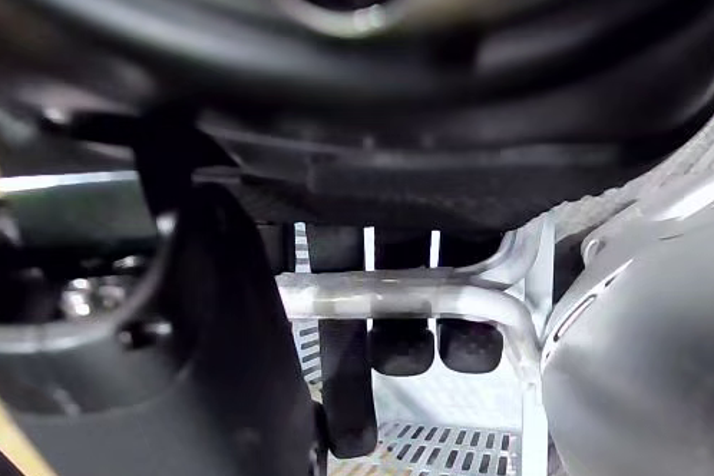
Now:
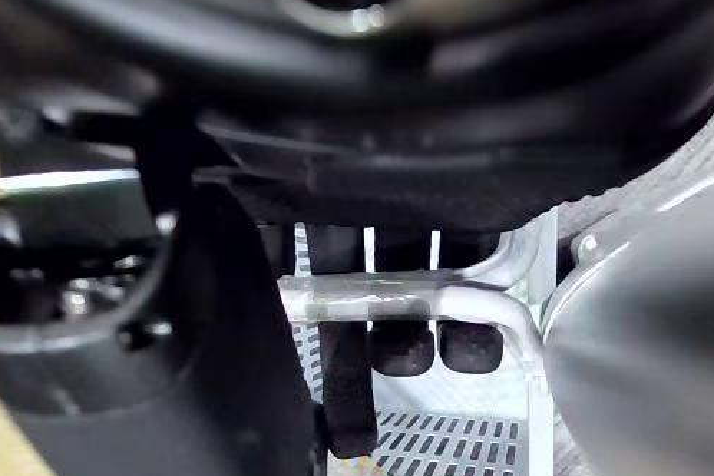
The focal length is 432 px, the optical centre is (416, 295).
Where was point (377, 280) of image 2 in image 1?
moved
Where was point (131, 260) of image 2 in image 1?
on the gripper
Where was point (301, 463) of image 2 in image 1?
on the gripper
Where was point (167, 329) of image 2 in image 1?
on the gripper
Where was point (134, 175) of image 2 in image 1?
on the gripper
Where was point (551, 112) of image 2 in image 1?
on the gripper
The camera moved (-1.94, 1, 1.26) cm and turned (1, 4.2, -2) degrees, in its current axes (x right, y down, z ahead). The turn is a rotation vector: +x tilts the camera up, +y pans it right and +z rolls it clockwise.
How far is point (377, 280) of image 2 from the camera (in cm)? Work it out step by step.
In image 1: it moved, so can't triangulate
Estimated depth: about 9.9 cm
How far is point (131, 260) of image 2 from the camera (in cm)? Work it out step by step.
In image 1: it moves with the camera, so can't triangulate
Estimated depth: about 4.5 cm
